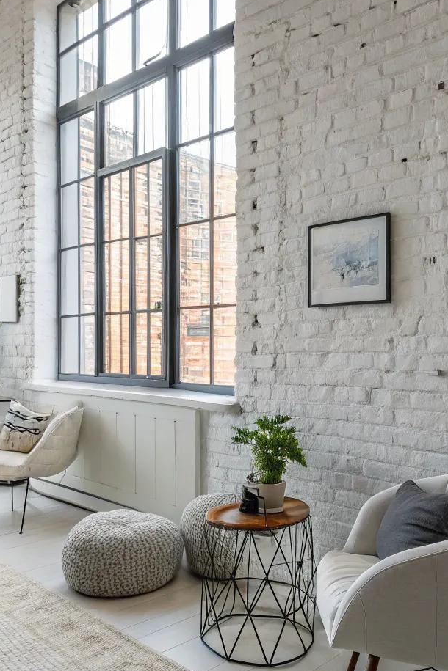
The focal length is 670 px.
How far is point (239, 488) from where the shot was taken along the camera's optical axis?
350 cm

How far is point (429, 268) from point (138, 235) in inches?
99.9

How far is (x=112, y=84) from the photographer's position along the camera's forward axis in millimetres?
4901

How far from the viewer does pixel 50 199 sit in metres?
5.51

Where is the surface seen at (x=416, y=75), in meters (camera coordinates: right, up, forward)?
(0.79, 1.06, 2.64)

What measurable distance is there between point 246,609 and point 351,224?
1.69 metres

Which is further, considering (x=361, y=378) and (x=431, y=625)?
(x=361, y=378)

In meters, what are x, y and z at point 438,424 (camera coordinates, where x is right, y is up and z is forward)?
(0.83, -0.34, 2.63)

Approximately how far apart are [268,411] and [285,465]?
1.92 feet

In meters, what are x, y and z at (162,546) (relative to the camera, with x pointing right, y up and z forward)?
(-0.28, -0.96, 3.20)

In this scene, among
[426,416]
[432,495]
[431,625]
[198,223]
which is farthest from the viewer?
[198,223]

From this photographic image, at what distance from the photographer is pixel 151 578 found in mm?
3162

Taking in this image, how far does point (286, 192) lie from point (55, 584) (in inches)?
85.6

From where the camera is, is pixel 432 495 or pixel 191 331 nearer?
pixel 432 495

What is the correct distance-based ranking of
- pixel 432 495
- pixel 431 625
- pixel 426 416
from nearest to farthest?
1. pixel 431 625
2. pixel 432 495
3. pixel 426 416

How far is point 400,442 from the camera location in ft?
9.07

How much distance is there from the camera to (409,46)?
2.66 metres

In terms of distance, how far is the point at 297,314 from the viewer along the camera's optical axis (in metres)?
3.20

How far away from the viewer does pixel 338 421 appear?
3.01m

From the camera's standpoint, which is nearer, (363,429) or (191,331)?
(363,429)

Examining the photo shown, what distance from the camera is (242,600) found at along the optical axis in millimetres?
3024

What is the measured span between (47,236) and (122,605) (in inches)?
129

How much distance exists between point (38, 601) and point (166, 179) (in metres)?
2.59
